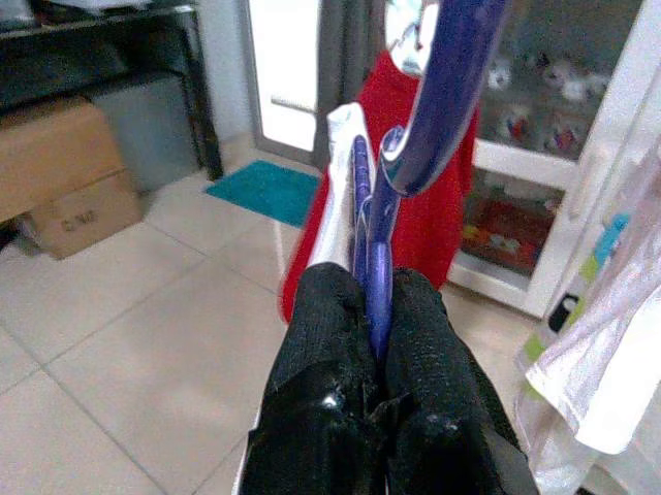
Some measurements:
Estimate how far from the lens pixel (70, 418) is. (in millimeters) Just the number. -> 895
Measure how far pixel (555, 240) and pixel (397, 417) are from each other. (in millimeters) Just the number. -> 1033
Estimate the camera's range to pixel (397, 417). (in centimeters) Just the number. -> 6
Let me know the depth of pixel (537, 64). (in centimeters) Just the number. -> 97
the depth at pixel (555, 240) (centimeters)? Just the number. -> 96
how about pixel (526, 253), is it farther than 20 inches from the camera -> Yep
